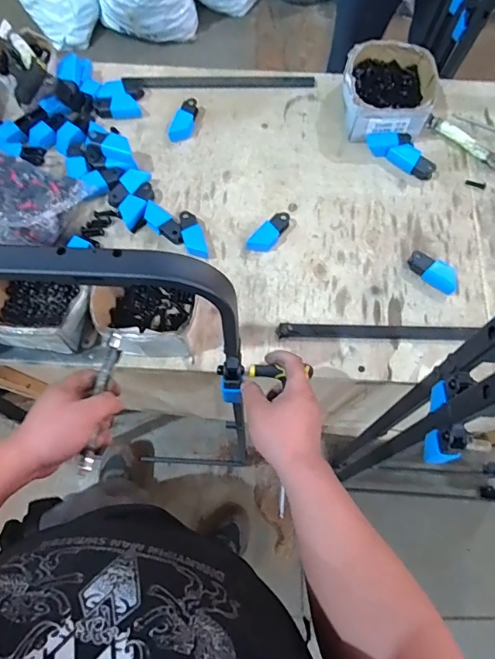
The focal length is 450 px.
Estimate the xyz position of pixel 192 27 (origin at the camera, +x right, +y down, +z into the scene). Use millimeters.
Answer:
(-263, -1431, 2109)

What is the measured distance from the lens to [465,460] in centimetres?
146.5

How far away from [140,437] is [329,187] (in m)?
0.98

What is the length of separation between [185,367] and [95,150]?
43.0 cm

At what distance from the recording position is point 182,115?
2.761 ft

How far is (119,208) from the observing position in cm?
77.0

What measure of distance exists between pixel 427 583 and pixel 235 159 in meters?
1.42

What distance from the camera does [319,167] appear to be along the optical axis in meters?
0.84

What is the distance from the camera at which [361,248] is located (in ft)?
2.56

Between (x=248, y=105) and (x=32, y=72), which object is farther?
(x=248, y=105)

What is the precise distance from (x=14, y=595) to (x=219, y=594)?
0.14 meters

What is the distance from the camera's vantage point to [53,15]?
6.560ft

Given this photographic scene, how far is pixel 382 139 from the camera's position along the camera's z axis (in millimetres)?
832

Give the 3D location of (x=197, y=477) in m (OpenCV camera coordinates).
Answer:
(-0.155, 0.459, 1.383)

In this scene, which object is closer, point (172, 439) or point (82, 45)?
point (172, 439)

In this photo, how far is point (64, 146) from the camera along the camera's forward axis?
32.24 inches

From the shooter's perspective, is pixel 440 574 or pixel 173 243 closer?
pixel 173 243

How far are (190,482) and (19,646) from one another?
1.17 metres

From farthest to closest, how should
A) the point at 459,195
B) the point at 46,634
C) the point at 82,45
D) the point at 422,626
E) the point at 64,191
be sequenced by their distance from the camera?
the point at 82,45
the point at 459,195
the point at 64,191
the point at 422,626
the point at 46,634

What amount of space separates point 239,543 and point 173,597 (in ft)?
3.53

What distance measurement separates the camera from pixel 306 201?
809 millimetres

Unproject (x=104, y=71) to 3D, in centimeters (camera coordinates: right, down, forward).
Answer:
(-29.2, -52.6, 90.7)

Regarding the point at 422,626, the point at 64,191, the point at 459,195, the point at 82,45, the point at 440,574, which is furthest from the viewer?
the point at 82,45
